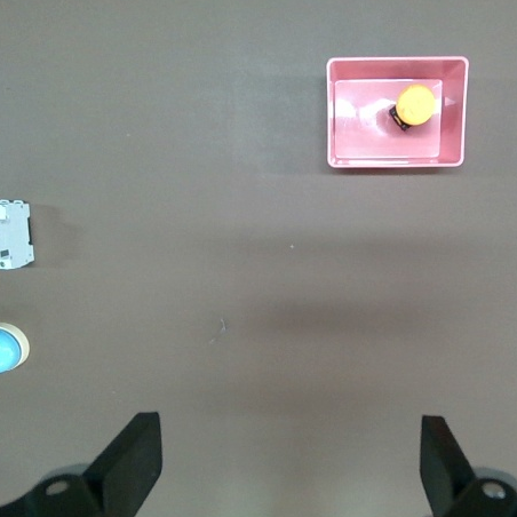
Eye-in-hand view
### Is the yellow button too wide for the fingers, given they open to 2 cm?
yes

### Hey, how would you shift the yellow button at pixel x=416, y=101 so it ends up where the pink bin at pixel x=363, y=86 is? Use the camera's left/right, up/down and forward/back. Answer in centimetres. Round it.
left: 5; up: 4; forward: 7

